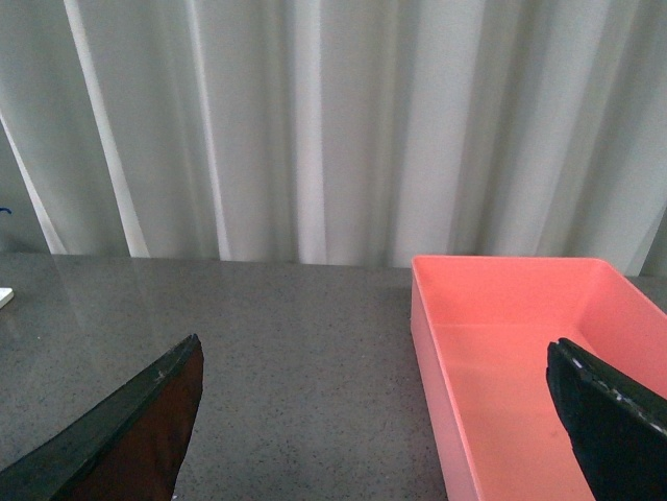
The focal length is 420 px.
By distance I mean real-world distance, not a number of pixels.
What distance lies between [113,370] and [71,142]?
1.269 ft

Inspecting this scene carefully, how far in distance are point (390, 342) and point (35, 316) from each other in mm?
492

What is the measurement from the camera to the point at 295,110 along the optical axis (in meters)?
0.592

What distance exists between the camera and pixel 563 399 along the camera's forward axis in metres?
0.093

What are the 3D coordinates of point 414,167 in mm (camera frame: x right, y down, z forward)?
(120, -132, 618)

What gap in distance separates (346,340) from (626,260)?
47.6cm

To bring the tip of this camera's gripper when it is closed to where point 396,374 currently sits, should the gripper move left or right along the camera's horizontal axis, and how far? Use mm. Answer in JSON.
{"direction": "right", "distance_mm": 65}

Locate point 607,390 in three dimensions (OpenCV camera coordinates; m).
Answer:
(0.052, 0.026, 0.079)

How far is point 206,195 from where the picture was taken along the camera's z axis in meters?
0.679

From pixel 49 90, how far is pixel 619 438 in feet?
2.510

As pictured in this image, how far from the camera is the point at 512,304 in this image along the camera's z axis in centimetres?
54.5

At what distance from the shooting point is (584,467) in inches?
3.43

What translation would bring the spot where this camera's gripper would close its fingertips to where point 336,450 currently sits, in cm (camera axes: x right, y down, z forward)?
(-0.5, 16.3, 29.4)

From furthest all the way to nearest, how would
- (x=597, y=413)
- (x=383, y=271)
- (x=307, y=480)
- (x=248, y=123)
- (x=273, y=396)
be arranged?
(x=383, y=271) → (x=248, y=123) → (x=273, y=396) → (x=307, y=480) → (x=597, y=413)

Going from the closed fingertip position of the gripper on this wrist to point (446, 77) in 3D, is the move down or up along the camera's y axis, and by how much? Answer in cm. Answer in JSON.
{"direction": "up", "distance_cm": 25.6}

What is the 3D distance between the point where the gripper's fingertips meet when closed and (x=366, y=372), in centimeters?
40.0

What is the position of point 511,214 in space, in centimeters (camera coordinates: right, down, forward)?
(27.8, -6.5, 64.7)

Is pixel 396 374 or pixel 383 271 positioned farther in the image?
pixel 383 271

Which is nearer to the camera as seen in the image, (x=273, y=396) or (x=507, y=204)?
(x=273, y=396)

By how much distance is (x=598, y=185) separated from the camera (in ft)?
2.082

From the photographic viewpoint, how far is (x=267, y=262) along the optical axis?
2.328 ft

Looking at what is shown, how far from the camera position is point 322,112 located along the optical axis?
0.569 meters

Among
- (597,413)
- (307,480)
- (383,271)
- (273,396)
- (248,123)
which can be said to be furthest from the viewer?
(383,271)

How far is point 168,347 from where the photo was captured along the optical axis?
0.521 meters

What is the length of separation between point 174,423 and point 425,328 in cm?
35.6

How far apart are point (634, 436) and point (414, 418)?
0.377m

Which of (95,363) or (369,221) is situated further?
(369,221)
